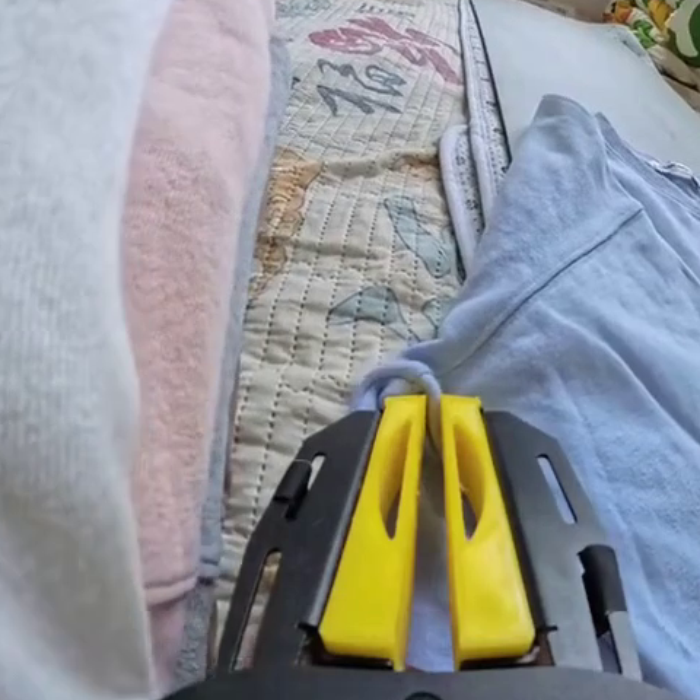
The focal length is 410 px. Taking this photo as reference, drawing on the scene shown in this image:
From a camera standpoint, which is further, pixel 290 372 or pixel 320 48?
pixel 320 48

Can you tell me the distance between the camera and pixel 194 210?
11.4cm

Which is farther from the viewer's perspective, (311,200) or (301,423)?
(311,200)

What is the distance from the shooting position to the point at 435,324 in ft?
0.80

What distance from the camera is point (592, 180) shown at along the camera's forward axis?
276 mm

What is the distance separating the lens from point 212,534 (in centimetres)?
14.6

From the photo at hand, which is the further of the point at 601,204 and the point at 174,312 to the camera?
the point at 601,204

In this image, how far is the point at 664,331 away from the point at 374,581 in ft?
0.86

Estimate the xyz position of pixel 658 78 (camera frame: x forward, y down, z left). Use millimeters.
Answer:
(732, -743, -746)

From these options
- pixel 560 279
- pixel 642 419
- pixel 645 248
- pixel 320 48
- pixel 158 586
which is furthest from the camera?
pixel 320 48

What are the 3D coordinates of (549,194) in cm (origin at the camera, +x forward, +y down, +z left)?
(25.6, -11.3, -13.5)

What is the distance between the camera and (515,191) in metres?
0.26

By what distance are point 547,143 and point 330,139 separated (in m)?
0.19

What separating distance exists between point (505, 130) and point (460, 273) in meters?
0.20

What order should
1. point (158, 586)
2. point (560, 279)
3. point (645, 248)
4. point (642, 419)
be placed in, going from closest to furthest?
point (158, 586), point (642, 419), point (560, 279), point (645, 248)

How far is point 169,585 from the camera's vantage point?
3.67 inches

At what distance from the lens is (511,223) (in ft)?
0.78

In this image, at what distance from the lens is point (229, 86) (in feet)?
0.44

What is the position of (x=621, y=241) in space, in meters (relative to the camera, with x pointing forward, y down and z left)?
(0.269, -0.091, -0.208)

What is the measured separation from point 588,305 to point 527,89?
1.258 feet

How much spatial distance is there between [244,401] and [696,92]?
57.13 inches

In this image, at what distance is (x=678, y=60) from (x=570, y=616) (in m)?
1.46

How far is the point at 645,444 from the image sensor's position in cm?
17.8
